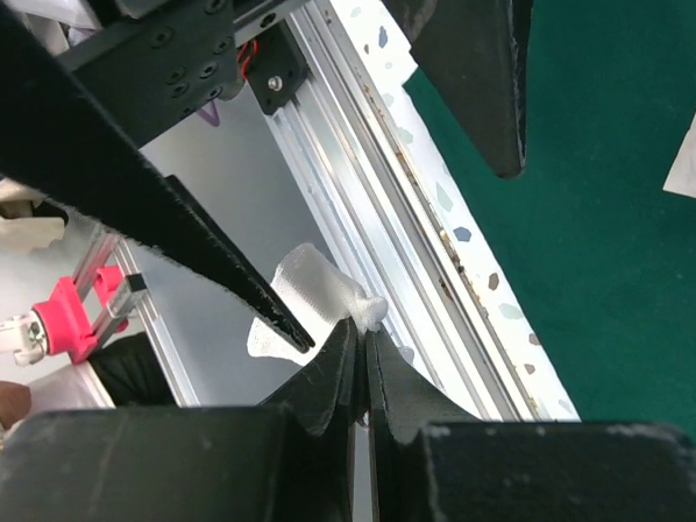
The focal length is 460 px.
Looking at the spot at 64,392 and the spot at 244,100, the camera sits closer to the spot at 244,100.
The camera is separated from the spot at 123,332 by 93.1 cm.
The real-world distance between the spot at 123,332 and the spot at 244,100 is approximately 64.1 cm.
The distance from the camera to the spot at 457,286 comes out to 36.2 cm.
Seen from the camera, of the spot at 143,87 and the spot at 47,284 the further one is the spot at 47,284.
The camera is separated from the spot at 168,40 by 10.8 cm.
The straight-line distance between the spot at 143,87 and the spot at 457,286 is 28.9 cm.
The direct distance between the spot at 64,392 and the spot at 168,40 works out to 99.0 cm.
